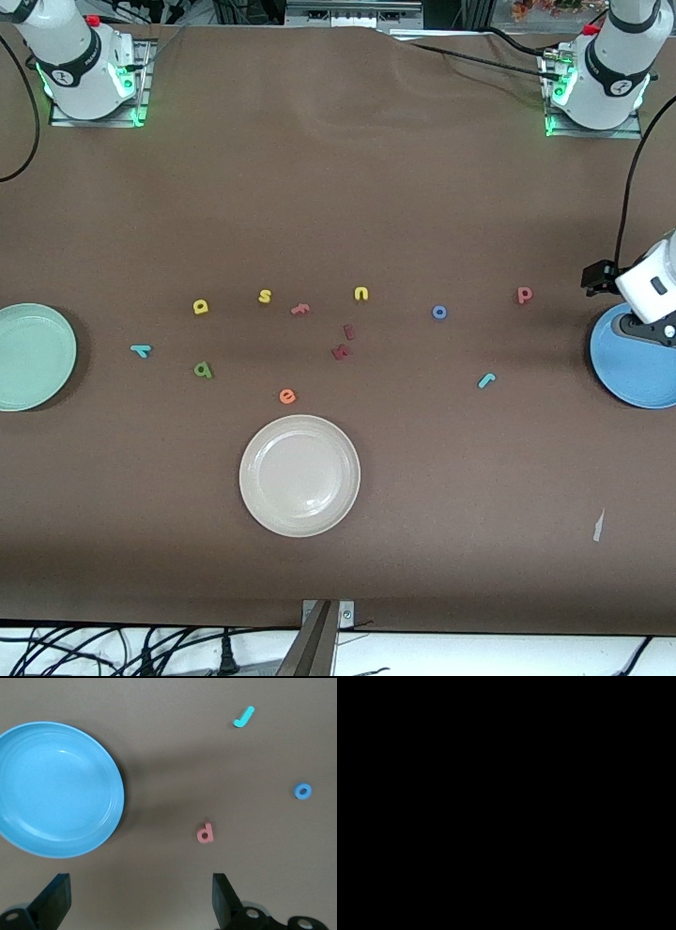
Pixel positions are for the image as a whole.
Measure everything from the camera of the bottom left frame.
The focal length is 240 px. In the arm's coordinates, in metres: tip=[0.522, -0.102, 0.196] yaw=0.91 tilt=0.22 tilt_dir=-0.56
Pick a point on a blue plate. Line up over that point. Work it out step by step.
Blue plate: pixel (51, 789)
Where the gripper would land: (147, 787)
Gap right in the picture: about -0.139 m
Gap up in the picture: about 0.002 m
Picture right, in the arm's axes = (cos(yaw), sin(yaw)) = (cos(0.91), sin(0.91)) = (0.614, 0.790)
Picture up, in the arm's axes = (-sin(yaw), cos(yaw)) = (-0.790, 0.614)
Move = gap right * picture right + gap up * picture up = -0.139 * (0.614, 0.790) + 0.002 * (-0.790, 0.614) = (-0.087, -0.109) m
Goal = tip + move = (0.522, -0.102) + (-0.087, -0.109) = (0.435, -0.211) m
Length of the move = sqrt((-0.087)^2 + (-0.109)^2) = 0.139 m
Already lined up (within 0.02 m)? 0.139 >= 0.02, so no
